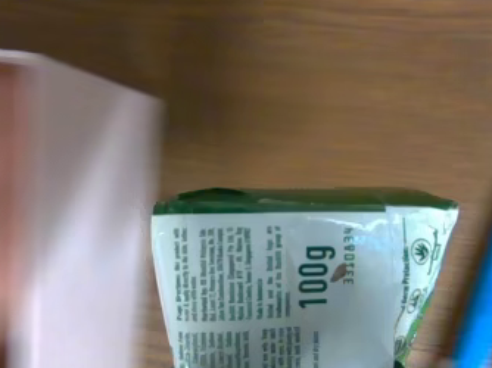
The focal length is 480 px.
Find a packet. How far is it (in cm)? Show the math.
Location: (298, 270)
Edges: (169, 335), (413, 337)
Size in the image = √((413 - 169)² + (337 - 335)²) = 244 px
Physical size ≈ 4.0 cm
Distance from the camera = focal length · physical size / size in the image = 480 · 4.0 / 244 = 7.9 cm
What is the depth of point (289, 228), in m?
0.08
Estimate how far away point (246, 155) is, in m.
0.22
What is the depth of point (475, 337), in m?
0.20
